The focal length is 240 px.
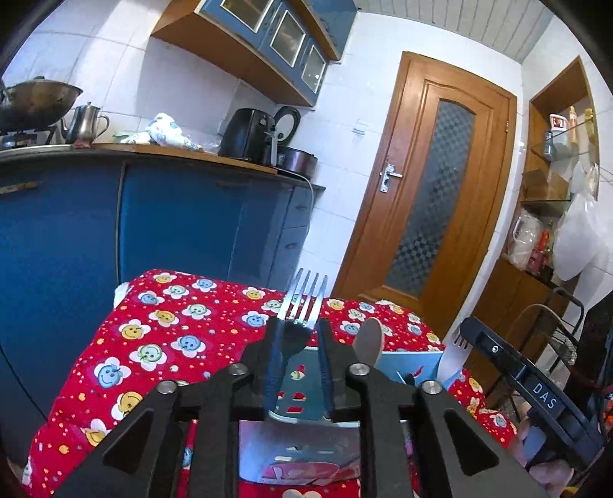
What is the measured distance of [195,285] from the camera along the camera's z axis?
0.37 metres

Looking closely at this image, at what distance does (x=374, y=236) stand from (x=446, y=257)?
0.49 metres

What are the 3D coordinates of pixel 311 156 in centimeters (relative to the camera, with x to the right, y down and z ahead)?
(6.0, -61.2, 127.7)

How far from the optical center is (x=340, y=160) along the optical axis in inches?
54.96

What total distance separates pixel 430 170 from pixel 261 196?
1.01m

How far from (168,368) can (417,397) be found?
234 mm

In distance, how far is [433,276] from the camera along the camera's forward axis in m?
1.32

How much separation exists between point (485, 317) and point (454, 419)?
4.677 feet

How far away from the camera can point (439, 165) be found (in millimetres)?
1158

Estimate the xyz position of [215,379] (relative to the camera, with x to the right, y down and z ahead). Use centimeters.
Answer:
(-3.0, 4.1, 7.2)

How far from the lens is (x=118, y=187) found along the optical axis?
367mm

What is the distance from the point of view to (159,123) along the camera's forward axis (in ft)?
1.61

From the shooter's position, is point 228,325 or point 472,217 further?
point 472,217

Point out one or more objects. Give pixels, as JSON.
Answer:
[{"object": "metal fork", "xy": [313, 312]}]

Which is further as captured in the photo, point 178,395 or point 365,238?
point 365,238

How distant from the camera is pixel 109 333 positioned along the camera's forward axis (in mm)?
198

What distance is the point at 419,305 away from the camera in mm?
1385
